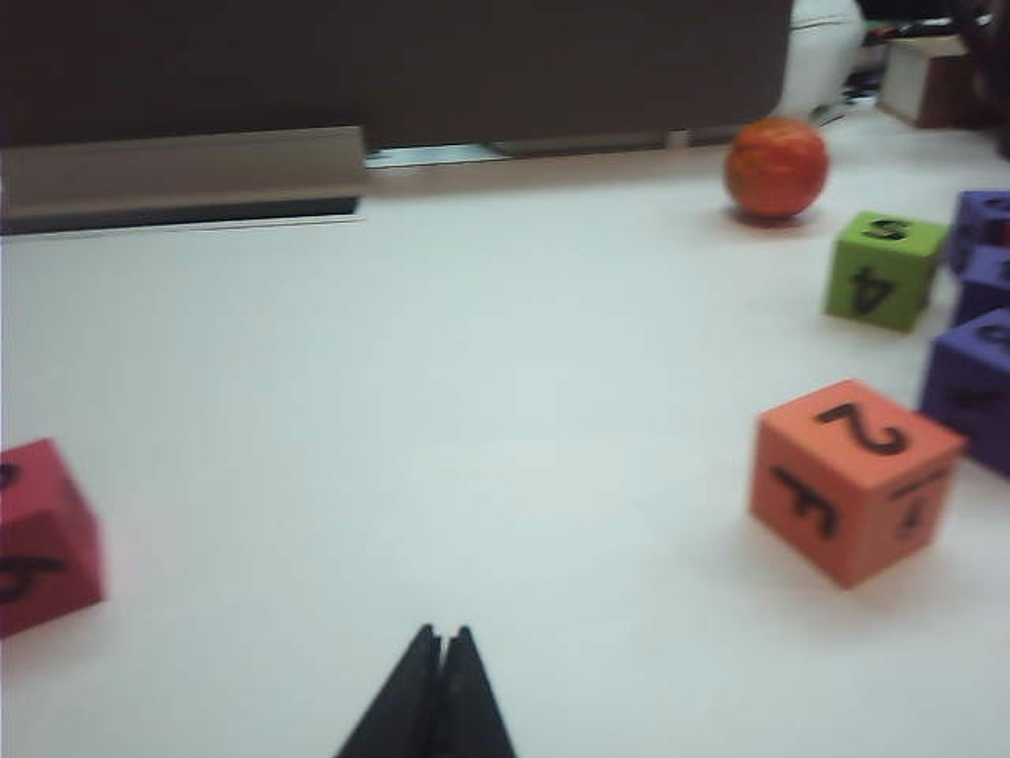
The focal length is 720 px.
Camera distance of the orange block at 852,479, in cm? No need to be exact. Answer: Close to 24 centimetres.
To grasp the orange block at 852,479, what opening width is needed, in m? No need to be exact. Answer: I'd say 0.08 metres.
